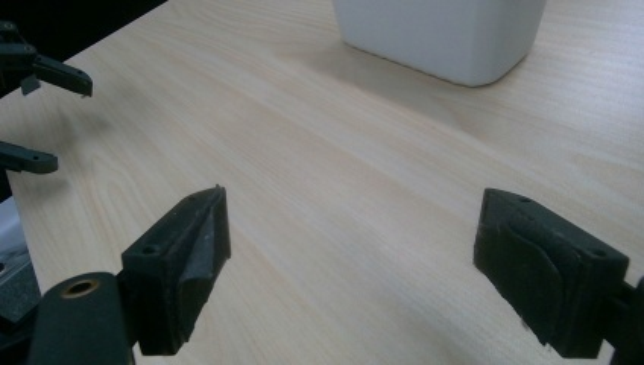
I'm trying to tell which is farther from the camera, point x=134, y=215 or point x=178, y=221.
Point x=134, y=215
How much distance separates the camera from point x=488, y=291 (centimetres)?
About 14.4 centimetres
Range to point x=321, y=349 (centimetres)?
About 14.6 centimetres
